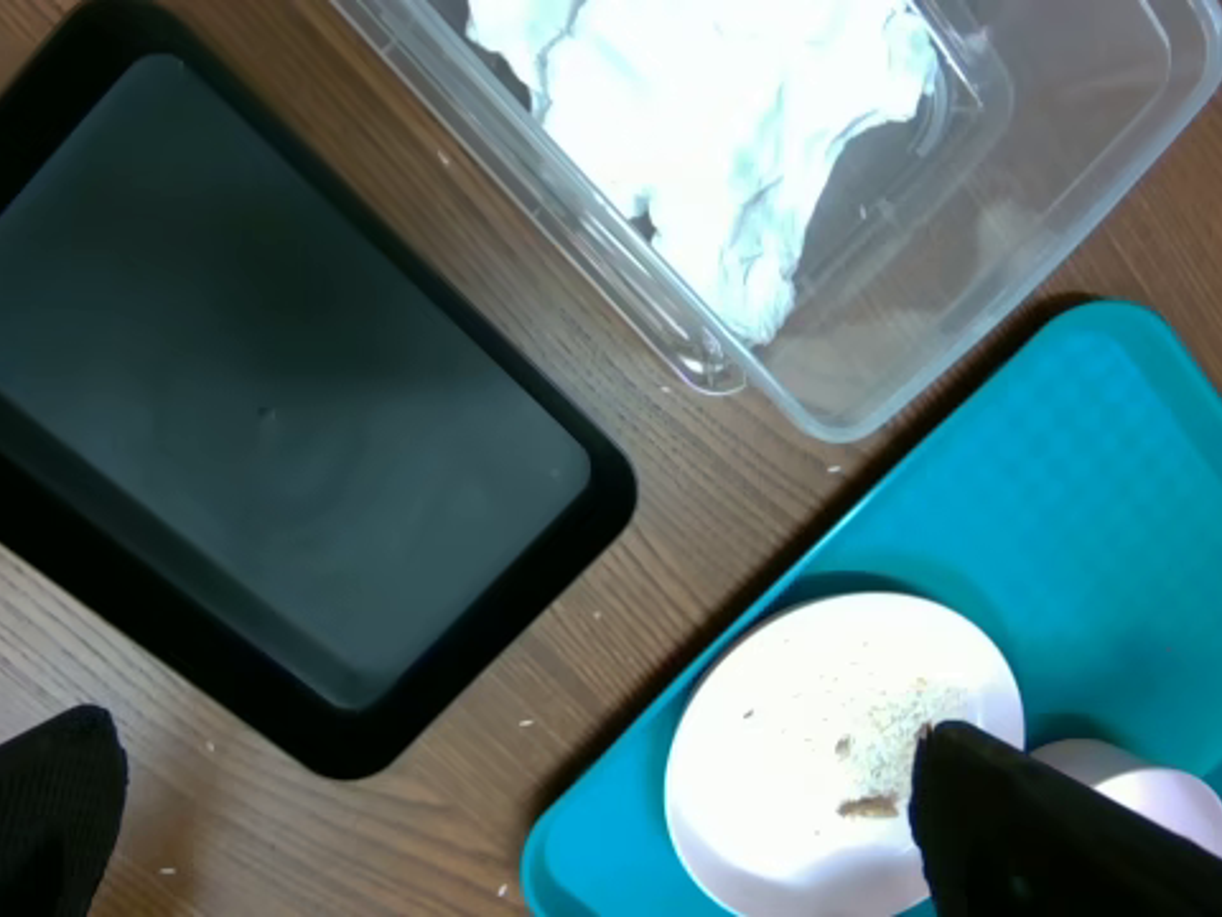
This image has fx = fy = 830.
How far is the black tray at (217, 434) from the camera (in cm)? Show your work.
True size ≈ 20.4 cm
Edges: (68, 589), (385, 227)
Size in the image = √((385 − 68)² + (589 − 227)²) = 481 px
Distance from the camera = focal length × true size ÷ size in the image = 830 × 20.4 ÷ 481 = 35.2 cm
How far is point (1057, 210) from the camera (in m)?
0.27
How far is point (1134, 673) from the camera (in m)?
0.44
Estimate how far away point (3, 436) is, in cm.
33.4
